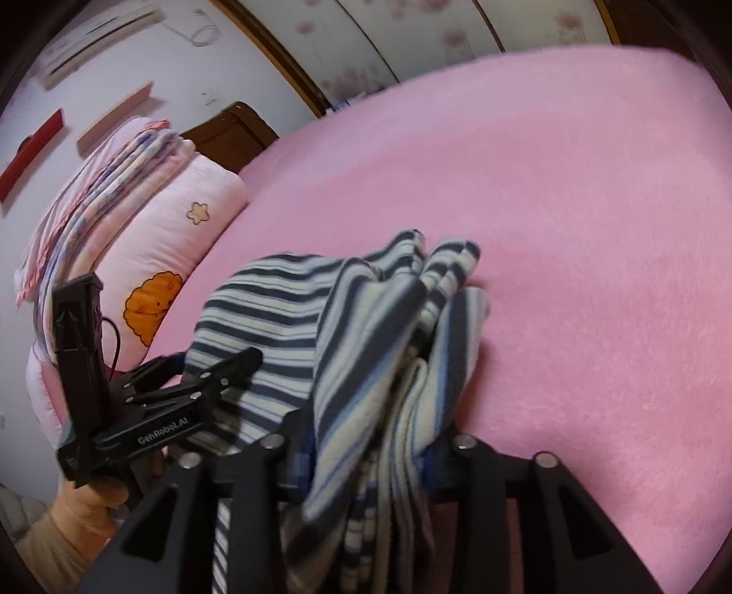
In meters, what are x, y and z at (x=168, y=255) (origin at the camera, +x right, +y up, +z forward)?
(-0.475, 0.142, 0.537)

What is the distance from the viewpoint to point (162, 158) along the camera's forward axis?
0.485 metres

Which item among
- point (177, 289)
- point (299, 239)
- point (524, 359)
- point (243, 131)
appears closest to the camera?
point (524, 359)

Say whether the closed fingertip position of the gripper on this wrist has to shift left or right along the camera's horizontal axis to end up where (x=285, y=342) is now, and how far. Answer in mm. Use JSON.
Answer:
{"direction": "left", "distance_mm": 54}

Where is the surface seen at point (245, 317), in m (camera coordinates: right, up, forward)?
(-0.089, -0.002, 0.191)

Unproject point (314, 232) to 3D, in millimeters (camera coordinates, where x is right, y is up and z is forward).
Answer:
(-62, 97, 317)

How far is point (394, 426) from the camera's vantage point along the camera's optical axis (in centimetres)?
8.6

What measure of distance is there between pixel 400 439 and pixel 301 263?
160mm

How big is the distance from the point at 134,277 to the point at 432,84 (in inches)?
36.65

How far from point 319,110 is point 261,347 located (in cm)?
215.6

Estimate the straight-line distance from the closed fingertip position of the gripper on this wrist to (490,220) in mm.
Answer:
139

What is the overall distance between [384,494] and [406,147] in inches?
15.55

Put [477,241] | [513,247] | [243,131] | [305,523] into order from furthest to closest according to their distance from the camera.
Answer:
[243,131], [477,241], [513,247], [305,523]

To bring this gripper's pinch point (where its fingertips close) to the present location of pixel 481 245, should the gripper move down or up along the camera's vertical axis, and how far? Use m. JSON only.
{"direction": "up", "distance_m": 0.081}

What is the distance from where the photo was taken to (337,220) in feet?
0.986

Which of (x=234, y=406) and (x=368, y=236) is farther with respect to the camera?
(x=368, y=236)

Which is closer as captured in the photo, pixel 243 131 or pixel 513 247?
pixel 513 247

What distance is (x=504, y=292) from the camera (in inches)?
5.44

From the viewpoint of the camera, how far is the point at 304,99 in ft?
5.142

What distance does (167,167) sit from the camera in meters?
0.506

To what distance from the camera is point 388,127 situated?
46.9cm

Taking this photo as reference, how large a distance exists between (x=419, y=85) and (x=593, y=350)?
0.946 m

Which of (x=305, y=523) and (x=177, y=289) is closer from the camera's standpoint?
(x=305, y=523)

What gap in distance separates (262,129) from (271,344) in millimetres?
1587

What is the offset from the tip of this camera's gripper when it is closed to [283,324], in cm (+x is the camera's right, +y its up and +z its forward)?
(-5.7, 3.0, 5.3)

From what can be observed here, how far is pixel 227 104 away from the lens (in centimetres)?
116.7

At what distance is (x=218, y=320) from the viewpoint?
0.194 meters
